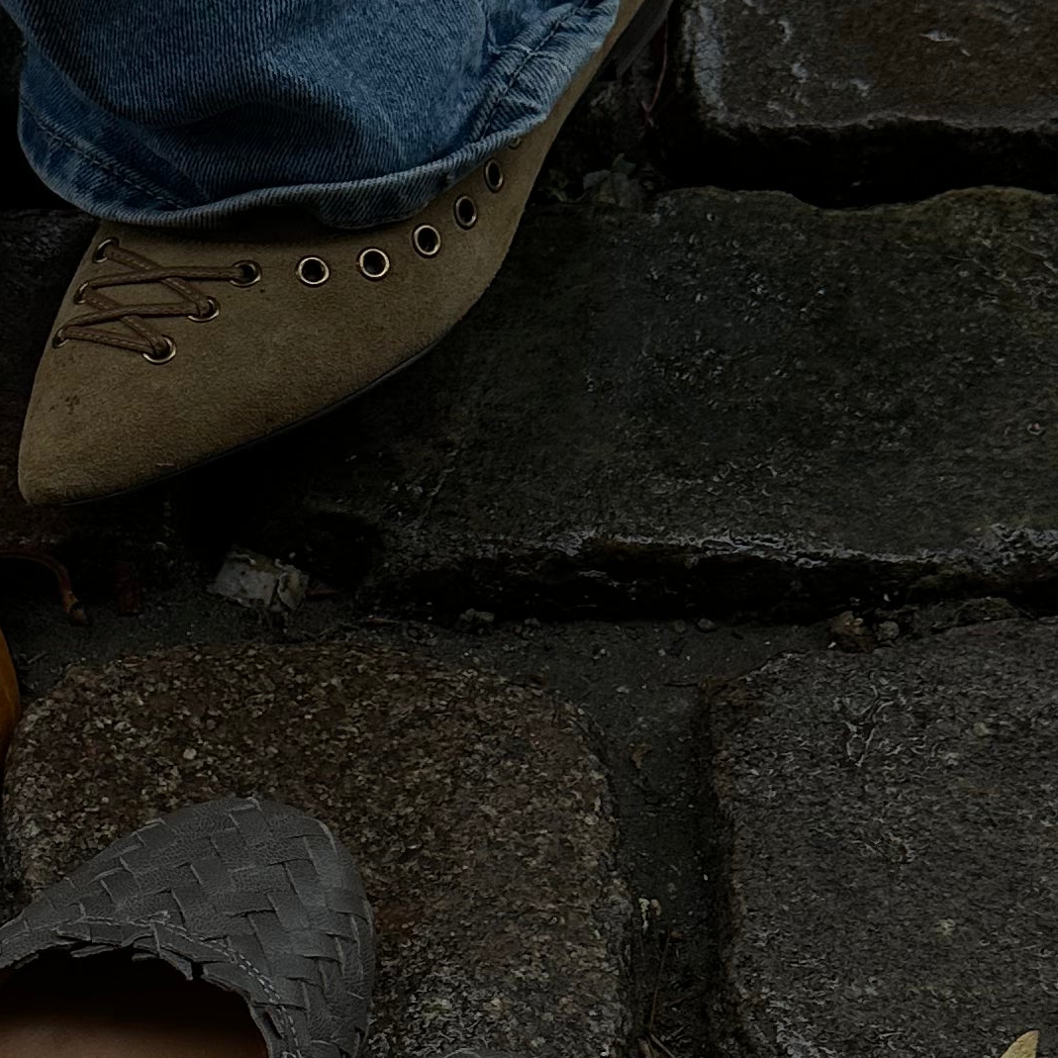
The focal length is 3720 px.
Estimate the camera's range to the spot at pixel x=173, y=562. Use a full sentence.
From the lens, the spot at pixel x=173, y=562 is about 82.0cm away.
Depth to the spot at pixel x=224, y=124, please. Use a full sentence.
From the look of it, the spot at pixel x=224, y=124 is 76.4cm from the camera.
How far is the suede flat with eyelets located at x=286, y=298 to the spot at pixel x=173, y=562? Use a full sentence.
The spot at pixel x=173, y=562 lies at a distance from the suede flat with eyelets located at x=286, y=298 of about 7.0cm.
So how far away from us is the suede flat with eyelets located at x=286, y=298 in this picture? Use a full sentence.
The estimated depth of the suede flat with eyelets located at x=286, y=298 from the camera is 77.8cm.
